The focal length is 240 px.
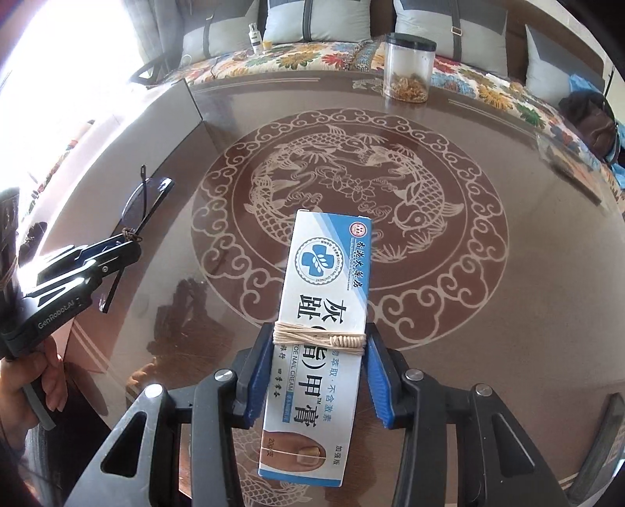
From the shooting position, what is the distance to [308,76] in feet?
1.270

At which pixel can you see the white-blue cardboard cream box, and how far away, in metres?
[316, 403], 0.098 metres

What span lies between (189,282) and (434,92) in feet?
1.685

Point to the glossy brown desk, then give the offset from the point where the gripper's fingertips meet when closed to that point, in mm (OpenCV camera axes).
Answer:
(449, 312), offset (108, 0, 46)

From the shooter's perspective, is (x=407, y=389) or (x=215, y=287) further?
(x=215, y=287)

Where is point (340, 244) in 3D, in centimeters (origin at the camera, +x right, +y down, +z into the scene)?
(1.2, -1.2, 12.1)

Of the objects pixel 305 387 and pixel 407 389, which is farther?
pixel 305 387

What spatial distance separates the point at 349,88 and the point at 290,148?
208mm

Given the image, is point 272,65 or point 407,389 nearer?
point 407,389

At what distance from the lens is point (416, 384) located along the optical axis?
7.0 centimetres

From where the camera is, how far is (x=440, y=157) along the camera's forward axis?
24.8 cm

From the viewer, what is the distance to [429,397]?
63 millimetres

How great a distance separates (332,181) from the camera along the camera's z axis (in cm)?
24.3

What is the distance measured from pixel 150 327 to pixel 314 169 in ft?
0.801

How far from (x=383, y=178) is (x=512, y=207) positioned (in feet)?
0.550

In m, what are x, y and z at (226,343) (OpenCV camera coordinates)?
(-0.075, 0.063, 0.184)

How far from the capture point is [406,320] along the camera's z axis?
177 millimetres

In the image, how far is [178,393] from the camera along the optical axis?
6.8cm

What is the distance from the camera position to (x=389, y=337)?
17.3 cm
